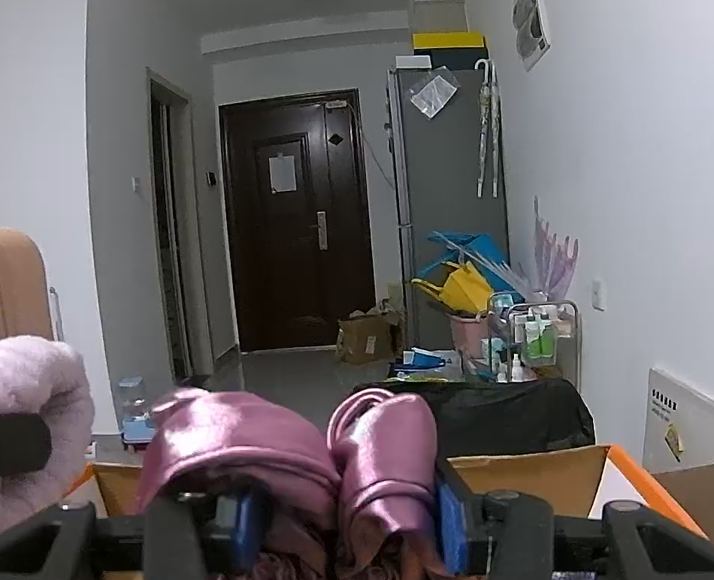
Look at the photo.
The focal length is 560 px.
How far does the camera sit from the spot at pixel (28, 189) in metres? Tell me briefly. 2.37 meters, roughly.
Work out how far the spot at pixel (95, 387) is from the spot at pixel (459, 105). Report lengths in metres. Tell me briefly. ~2.28 meters
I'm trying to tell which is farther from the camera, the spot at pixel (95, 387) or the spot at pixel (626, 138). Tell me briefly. That's the spot at pixel (95, 387).
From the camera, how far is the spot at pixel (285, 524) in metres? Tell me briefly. Close to 0.11 meters.
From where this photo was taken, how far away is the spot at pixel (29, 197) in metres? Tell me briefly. The depth is 2.38 meters.
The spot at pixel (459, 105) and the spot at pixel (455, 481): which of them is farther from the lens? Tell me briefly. The spot at pixel (459, 105) is more distant.
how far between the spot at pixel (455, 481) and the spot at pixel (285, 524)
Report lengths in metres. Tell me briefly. Estimated: 0.04 meters.
